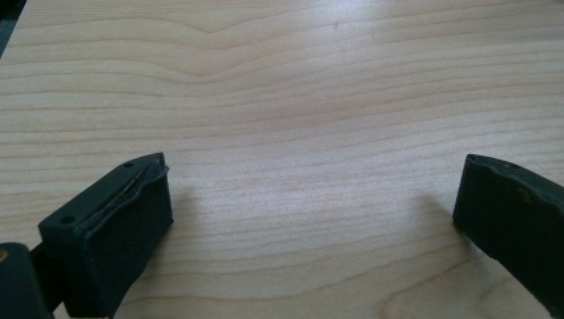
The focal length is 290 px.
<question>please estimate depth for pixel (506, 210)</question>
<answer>It's 2.7 in away.</answer>
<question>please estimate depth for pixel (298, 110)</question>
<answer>It's 4.7 in away.</answer>
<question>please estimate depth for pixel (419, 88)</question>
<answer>It's 4.9 in away.</answer>
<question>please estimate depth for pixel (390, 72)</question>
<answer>It's 5.0 in away.</answer>
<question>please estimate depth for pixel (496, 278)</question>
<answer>It's 3.6 in away.</answer>
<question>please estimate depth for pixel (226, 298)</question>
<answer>It's 3.5 in away.</answer>
